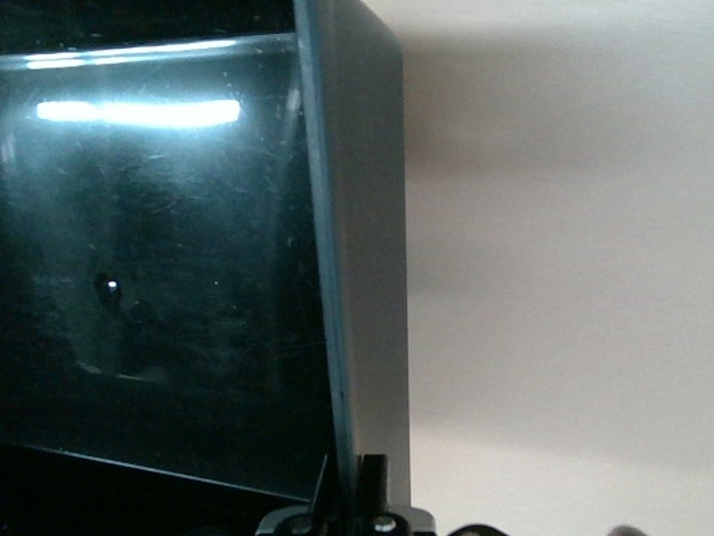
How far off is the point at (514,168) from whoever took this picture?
Depth: 280 millimeters.
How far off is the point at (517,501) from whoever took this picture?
Depth: 377 millimeters.
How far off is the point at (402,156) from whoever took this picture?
Depth: 178 millimeters.
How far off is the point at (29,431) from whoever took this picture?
Depth: 303 millimeters.
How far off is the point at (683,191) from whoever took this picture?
Depth: 259 millimeters.
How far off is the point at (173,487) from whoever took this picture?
Depth: 265 millimeters.
